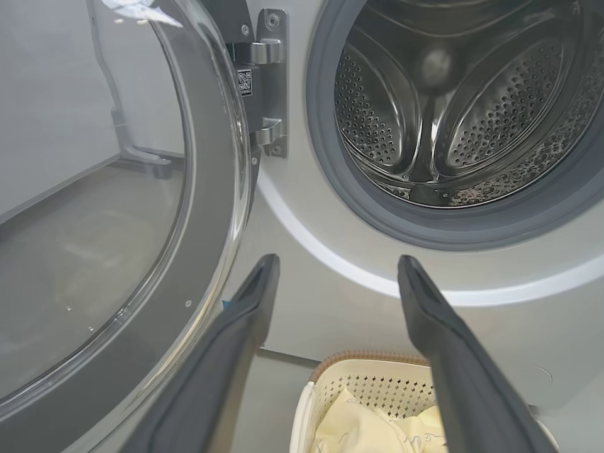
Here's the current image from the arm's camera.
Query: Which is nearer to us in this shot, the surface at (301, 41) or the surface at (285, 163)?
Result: The surface at (301, 41), it seems.
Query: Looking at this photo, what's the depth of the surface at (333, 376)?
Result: I'd estimate 16.8 inches.
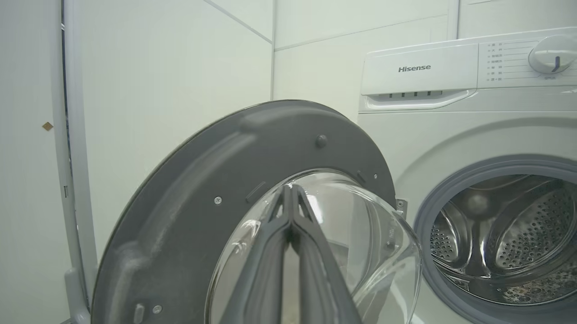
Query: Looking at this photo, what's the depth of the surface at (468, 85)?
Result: I'd estimate 14.3 inches.
